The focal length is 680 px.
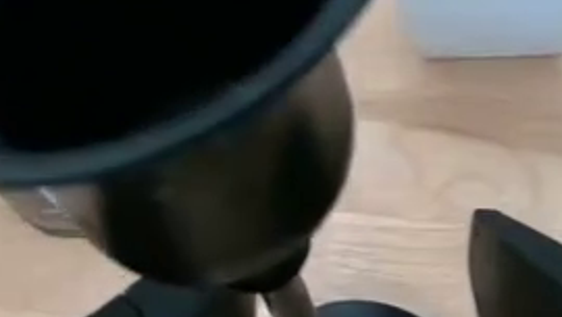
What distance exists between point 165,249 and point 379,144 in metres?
0.184

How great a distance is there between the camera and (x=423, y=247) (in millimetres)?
205

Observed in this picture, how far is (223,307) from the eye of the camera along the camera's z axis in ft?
0.261

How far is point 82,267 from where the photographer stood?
22.2 centimetres

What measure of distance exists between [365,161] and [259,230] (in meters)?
0.178

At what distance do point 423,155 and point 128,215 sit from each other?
188 millimetres

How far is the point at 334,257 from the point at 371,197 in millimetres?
23

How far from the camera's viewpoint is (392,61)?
0.241 meters

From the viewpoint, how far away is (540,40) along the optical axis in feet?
0.722

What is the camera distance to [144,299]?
75mm

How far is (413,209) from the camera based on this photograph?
0.211 meters

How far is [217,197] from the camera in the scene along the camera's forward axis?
1.62 inches

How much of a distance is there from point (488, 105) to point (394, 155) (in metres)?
0.037

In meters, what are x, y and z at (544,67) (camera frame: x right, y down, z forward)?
(0.091, -0.031, 0.228)

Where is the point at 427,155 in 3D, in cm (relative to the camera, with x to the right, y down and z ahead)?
(4.8, -0.1, 22.0)

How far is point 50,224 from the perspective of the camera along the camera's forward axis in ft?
0.730

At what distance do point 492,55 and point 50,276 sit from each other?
0.165m

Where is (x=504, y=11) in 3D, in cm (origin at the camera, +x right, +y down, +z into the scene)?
(6.9, -4.5, 20.4)
